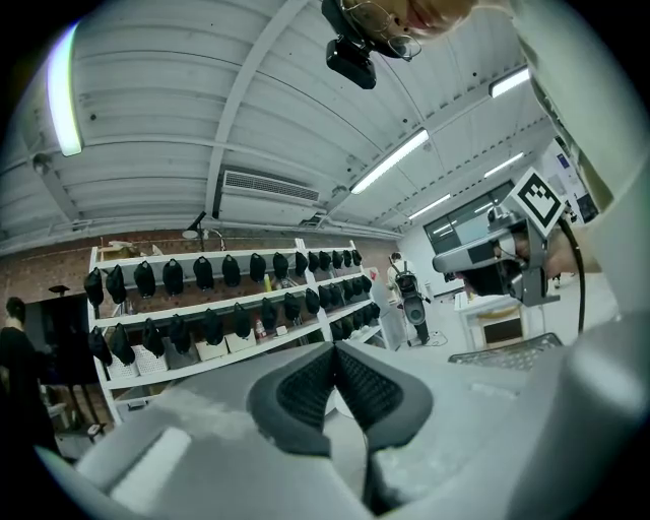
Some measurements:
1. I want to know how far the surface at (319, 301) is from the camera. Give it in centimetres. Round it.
Roughly 161 centimetres.
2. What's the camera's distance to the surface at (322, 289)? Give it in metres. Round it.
1.64 metres or so.
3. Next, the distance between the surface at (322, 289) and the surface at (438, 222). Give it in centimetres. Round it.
Straight line: 486 centimetres.
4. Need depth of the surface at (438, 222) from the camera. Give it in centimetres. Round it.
Depth: 434 centimetres.
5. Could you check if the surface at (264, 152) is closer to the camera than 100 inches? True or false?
True.
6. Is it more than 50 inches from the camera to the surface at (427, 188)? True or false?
True.
